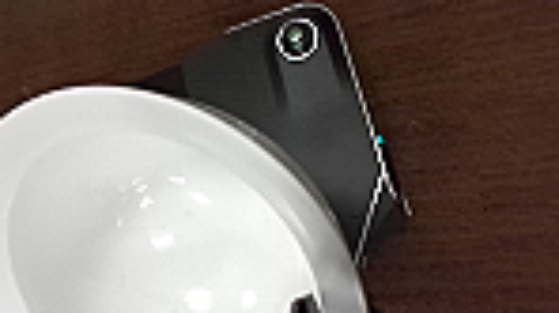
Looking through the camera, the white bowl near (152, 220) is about 16.6 centimetres away.
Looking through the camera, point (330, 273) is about 13.9 centimetres away.
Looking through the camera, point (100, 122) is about 14.4 centimetres away.
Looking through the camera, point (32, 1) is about 85.6 centimetres away.
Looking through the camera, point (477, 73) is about 56.9 centimetres away.
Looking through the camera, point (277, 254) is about 15.6 centimetres away.
